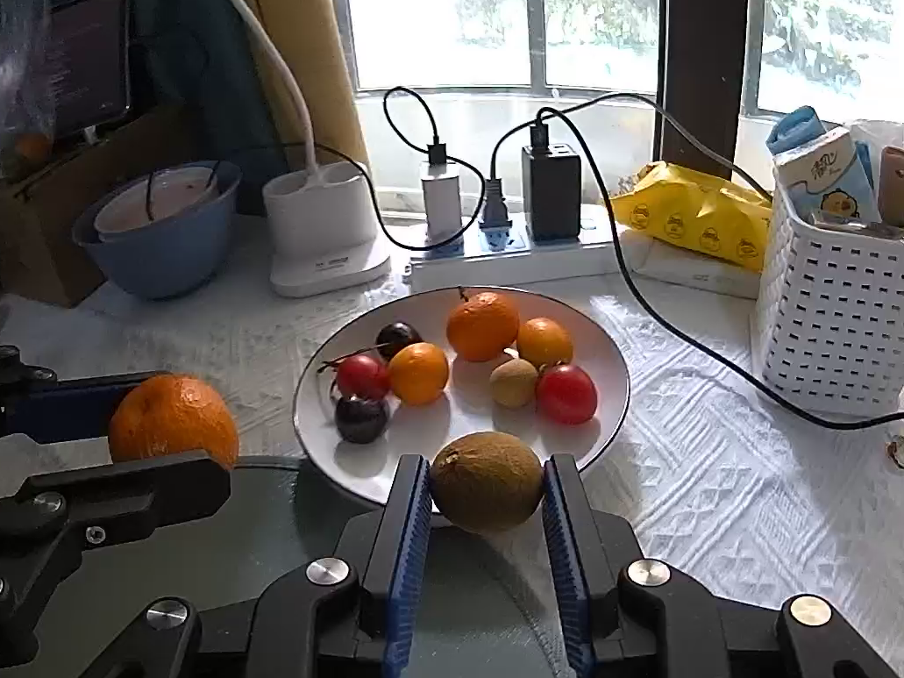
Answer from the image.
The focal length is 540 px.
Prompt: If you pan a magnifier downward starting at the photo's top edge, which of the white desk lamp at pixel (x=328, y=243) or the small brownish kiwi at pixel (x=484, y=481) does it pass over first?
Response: the white desk lamp

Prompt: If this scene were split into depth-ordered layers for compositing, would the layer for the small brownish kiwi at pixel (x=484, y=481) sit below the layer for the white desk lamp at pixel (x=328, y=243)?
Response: no

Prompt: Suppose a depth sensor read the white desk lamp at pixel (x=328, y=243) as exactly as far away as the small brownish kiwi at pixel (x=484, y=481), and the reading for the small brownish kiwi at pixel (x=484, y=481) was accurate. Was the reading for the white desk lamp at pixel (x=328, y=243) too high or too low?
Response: too low

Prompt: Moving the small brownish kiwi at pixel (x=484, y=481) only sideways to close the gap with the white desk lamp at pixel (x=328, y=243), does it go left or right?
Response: left

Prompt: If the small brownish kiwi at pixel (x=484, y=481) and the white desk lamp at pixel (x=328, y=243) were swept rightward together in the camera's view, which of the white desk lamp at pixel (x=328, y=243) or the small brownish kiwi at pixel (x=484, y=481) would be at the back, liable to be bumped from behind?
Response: the white desk lamp

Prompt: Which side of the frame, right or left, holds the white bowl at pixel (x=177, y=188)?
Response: left

